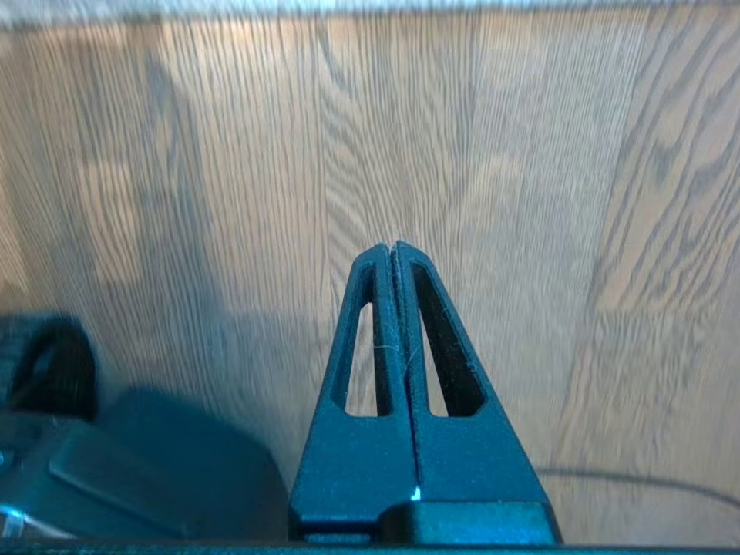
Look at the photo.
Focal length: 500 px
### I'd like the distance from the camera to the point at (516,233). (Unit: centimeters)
Seen from the camera, the point at (516,233) lies at a depth of 46.1 centimeters.

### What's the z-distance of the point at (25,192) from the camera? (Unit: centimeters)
Relative to the camera, the point at (25,192) sits at a depth of 45.4 centimeters.

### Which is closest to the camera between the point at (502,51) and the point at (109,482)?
In the comparison between the point at (502,51) and the point at (109,482), the closer to the camera is the point at (109,482).

